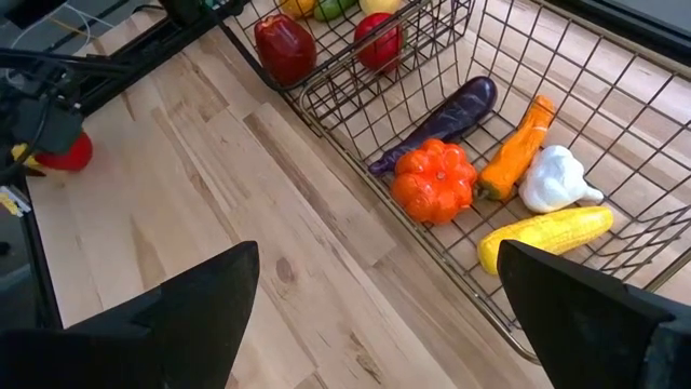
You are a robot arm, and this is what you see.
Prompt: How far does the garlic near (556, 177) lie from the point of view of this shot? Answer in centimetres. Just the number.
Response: 30.7

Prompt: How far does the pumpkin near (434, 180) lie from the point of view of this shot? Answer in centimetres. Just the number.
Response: 32.4

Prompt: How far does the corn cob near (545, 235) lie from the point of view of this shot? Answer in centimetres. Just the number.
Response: 30.2

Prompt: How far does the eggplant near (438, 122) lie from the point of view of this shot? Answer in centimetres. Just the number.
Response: 37.7

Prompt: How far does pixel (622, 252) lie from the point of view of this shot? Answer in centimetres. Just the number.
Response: 31.6

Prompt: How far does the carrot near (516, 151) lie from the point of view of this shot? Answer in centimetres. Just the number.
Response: 34.2

